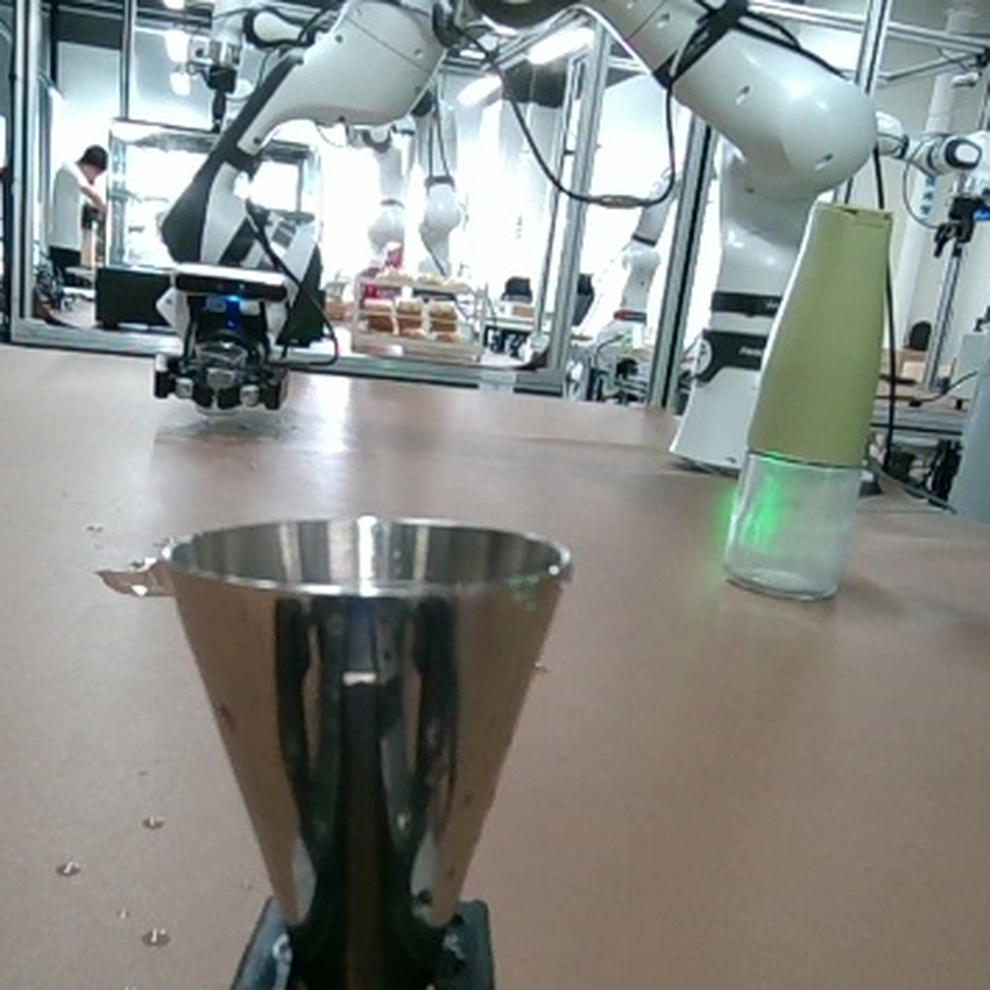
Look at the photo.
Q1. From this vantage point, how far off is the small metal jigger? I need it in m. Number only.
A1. 0.100

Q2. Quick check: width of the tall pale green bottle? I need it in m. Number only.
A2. 0.065

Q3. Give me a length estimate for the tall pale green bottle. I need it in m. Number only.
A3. 0.229

